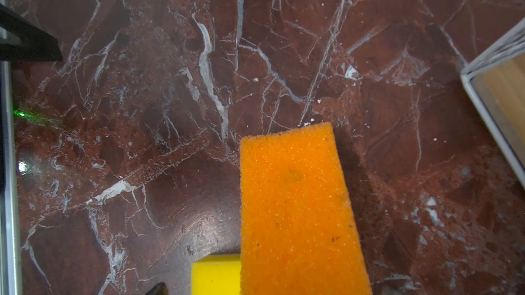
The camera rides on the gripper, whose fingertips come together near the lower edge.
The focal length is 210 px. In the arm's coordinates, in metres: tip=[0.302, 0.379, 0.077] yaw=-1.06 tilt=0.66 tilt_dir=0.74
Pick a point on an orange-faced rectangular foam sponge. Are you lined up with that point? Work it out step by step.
Orange-faced rectangular foam sponge: at (305, 287)
Where the gripper would land if it went straight down: (276, 278)
Error right in the image ~ 0.015 m
Error up in the image ~ -0.004 m
Image right, in the arm's axes = (cos(yaw), sin(yaw)) = (cos(-1.06), sin(-1.06)) = (0.489, -0.872)
Image up, in the arm's axes = (-sin(yaw), cos(yaw)) = (0.872, 0.489)
Move = error right * image right + error up * image up = 0.015 * (0.489, -0.872) + (-0.004) * (0.872, 0.489) = (0.004, -0.015) m
New position = tip + move = (0.302, 0.379) + (0.004, -0.015) = (0.306, 0.364) m
Length of the move = sqrt(0.004**2 + (-0.015)**2) = 0.016 m
Lined up (within 0.02 m)? 0.016 < 0.02, so yes
